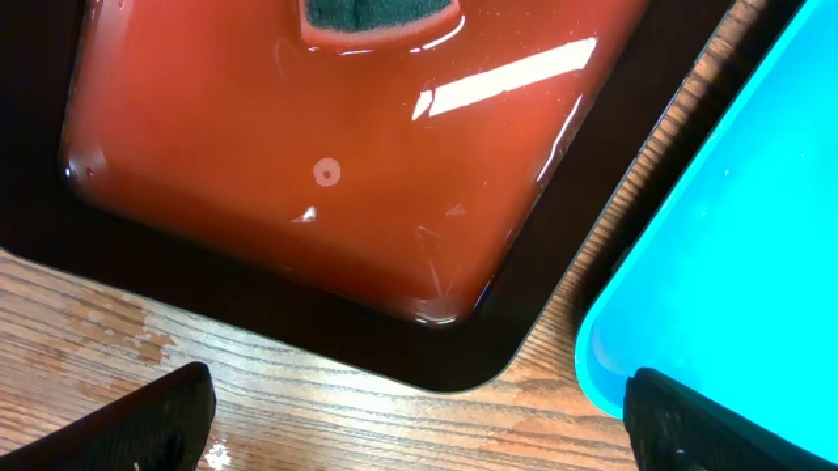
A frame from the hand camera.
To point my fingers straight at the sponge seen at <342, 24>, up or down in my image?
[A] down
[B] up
[B]
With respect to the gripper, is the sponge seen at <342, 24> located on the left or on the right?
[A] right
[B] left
[B]
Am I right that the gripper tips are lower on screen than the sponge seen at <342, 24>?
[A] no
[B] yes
[B]
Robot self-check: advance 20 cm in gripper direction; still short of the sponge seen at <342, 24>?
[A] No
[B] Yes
[A]
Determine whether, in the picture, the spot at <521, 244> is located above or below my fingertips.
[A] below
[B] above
[B]
